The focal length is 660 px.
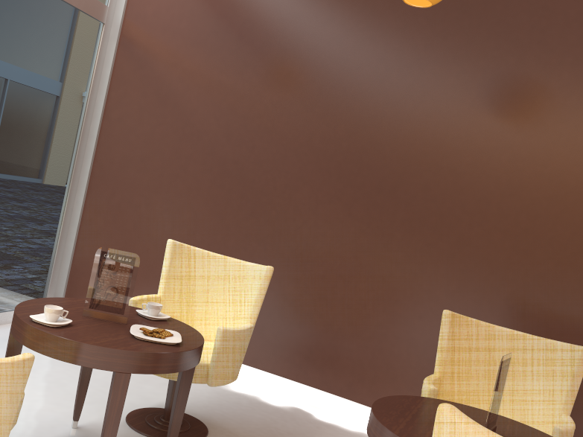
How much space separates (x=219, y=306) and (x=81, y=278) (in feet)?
6.47

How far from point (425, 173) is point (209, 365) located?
2.07 metres

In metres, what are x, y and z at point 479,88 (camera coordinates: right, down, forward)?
(1.28, -0.88, 4.52)

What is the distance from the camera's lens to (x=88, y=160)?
5.49 meters

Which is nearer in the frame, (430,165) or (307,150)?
(430,165)

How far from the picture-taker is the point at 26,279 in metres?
5.15

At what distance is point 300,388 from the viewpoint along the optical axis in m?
5.00

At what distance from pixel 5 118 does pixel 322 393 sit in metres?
3.03

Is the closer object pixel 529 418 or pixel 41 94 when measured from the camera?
pixel 529 418

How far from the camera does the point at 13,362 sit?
226 centimetres

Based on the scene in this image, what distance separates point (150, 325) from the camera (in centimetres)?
317

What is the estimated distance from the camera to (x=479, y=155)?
449 centimetres

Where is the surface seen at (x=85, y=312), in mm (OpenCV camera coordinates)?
(-964, 439, 3058)

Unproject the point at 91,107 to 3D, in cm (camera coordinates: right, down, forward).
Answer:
(-167, -93, 546)

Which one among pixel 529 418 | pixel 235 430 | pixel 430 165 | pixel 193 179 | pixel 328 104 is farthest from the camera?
pixel 193 179

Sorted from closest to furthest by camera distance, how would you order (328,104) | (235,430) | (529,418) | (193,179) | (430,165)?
(529,418) < (235,430) < (430,165) < (328,104) < (193,179)

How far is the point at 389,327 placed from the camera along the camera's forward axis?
4678 millimetres

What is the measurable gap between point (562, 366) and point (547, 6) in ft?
7.73

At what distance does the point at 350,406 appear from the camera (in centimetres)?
486

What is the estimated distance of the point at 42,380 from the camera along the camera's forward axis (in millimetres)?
4013

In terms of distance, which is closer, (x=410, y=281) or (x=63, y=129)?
(x=410, y=281)

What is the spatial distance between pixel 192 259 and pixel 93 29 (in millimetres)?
2358

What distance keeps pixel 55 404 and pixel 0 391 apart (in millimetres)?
1560
